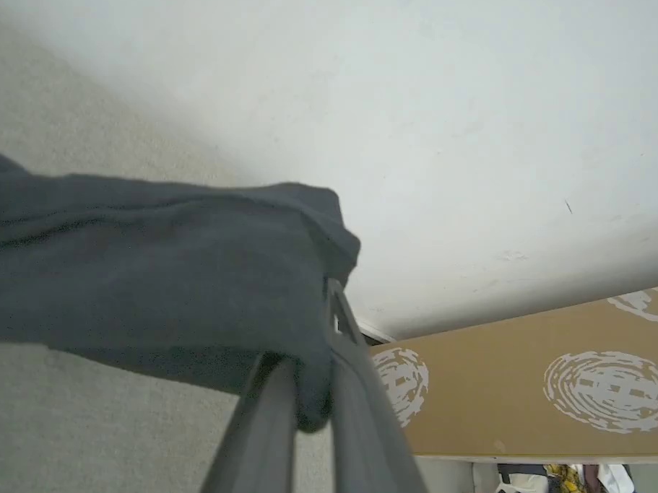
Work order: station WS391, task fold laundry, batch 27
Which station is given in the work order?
WS391

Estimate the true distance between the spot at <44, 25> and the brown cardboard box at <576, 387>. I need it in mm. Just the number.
859

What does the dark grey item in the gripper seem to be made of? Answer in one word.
Fabric

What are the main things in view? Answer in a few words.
Dark cloth, gripper, brown box, white wall

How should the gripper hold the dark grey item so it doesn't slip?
Pinch a thick fold firmly

